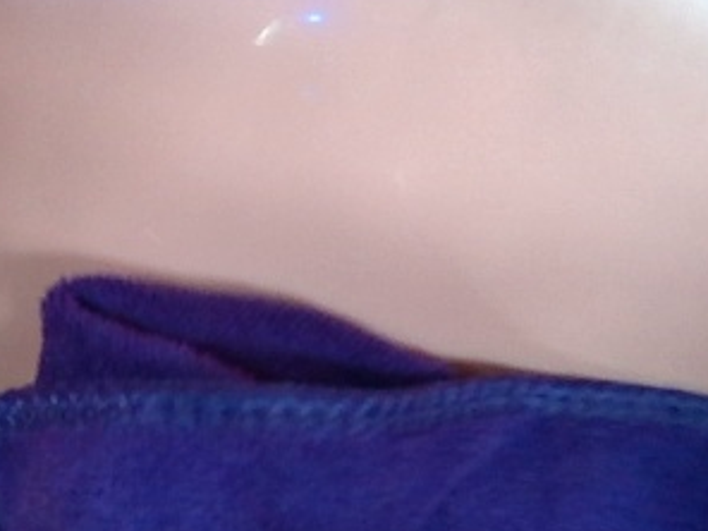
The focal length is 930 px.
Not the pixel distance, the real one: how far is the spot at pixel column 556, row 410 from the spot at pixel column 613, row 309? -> 1.9 centimeters.
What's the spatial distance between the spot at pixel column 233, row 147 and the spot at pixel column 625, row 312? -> 6.7 centimeters.
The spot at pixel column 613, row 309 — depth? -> 15.0 centimeters.
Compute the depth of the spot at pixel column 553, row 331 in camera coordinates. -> 15.1 centimeters.
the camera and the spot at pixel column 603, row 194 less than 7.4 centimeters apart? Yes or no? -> No.
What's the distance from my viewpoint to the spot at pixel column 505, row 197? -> 14.4 centimeters.
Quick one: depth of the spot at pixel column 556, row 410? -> 14.4 centimeters.
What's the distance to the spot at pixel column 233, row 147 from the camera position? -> 14.1 centimeters.
